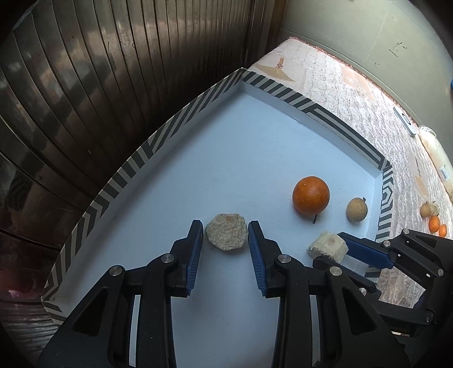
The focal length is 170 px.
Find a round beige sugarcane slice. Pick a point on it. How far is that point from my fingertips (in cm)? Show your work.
Where the fingertips would meet: pixel (223, 230), depth ≈ 13.1 cm
Round beige sugarcane slice: pixel (227, 232), depth ≈ 11.7 cm
Ahead = object depth - fingertip depth = 11.7 - 13.1 = -1.4 cm
Right of the fingertips ≈ 0.2 cm
Down from the fingertips ≈ -0.2 cm
Total distance = √(ahead² + right² + down²) = √((-1.4)² + 0.2² + (-0.2)²) = 1.4 cm
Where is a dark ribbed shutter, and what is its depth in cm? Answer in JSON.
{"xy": [113, 85], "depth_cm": 16.2}
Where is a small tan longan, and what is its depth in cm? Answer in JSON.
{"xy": [356, 209], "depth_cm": 12.9}
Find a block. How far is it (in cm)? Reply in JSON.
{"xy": [328, 246], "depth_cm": 10.8}
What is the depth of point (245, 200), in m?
0.15
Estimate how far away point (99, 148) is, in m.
0.19
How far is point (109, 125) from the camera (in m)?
0.19
